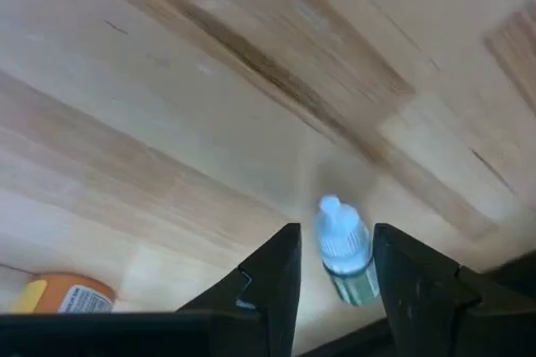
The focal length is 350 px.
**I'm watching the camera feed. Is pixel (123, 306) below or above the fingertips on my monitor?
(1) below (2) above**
(1)

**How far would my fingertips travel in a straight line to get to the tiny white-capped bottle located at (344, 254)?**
5 mm

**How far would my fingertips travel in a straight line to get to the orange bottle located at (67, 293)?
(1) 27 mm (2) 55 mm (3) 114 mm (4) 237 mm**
(3)

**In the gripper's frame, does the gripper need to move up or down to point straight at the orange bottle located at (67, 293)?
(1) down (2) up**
(1)

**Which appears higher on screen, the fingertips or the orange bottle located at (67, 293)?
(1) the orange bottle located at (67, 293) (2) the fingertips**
(2)

